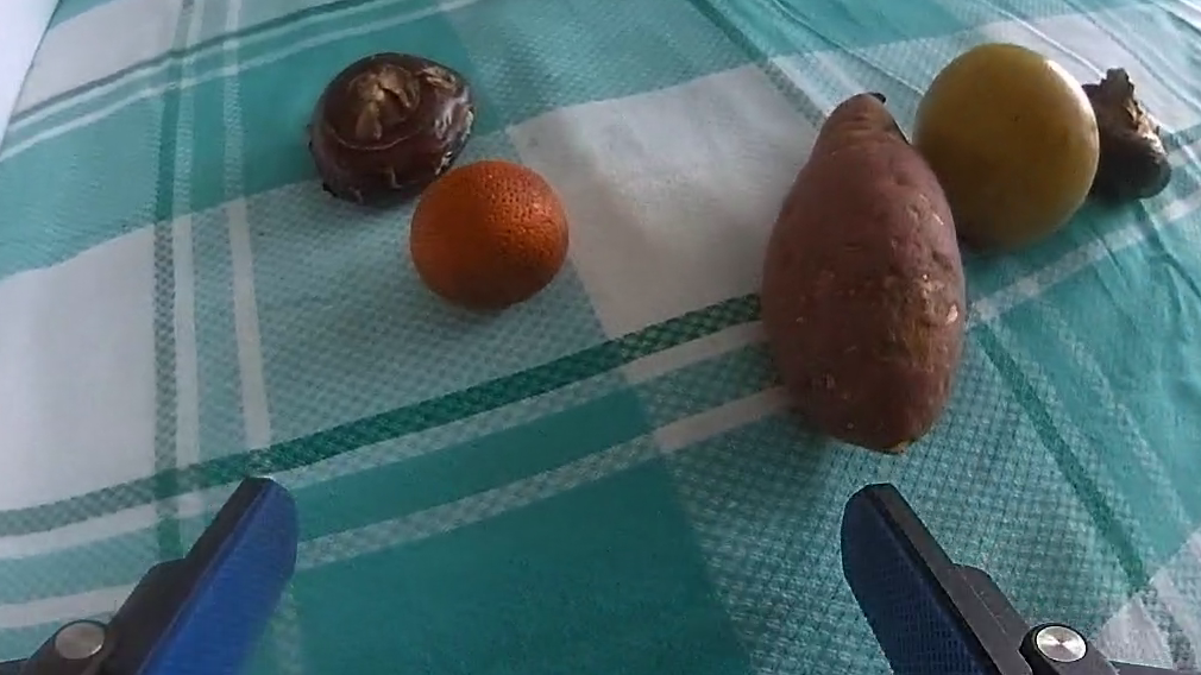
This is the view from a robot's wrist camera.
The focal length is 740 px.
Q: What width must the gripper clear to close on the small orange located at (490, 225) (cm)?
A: 3.1 cm
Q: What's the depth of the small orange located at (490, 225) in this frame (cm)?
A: 13.9 cm
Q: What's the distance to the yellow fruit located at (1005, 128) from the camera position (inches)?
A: 5.4 in
